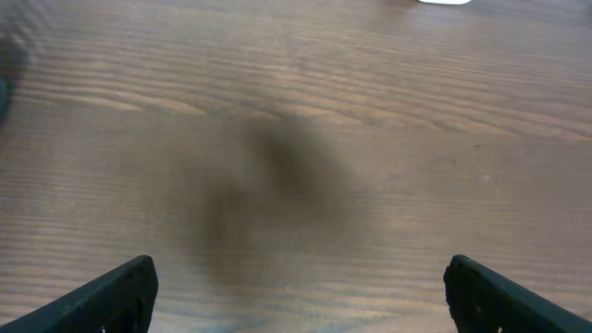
**What distance is there between the spot at (64, 17) and the spot at (542, 263)? (in inches) Reply in plain English.**
Looks like 21.5 inches.

**Who is nearer to the camera, the spot at (269, 233) or the spot at (458, 85)? Reply in plain English.**
The spot at (269, 233).

**How far from the camera would you say the spot at (64, 17) is? (in inches) Reply in plain English.**
The spot at (64, 17) sits about 12.5 inches away.

**Please identify which of the spot at (205, 215) and the spot at (472, 276) is nearest the camera. Reply in plain English.**
The spot at (472, 276) is closest.

**Please estimate how far the spot at (458, 85) lies from the spot at (205, 215). (in inches) Reply in plain English.**
Roughly 12.6 inches.

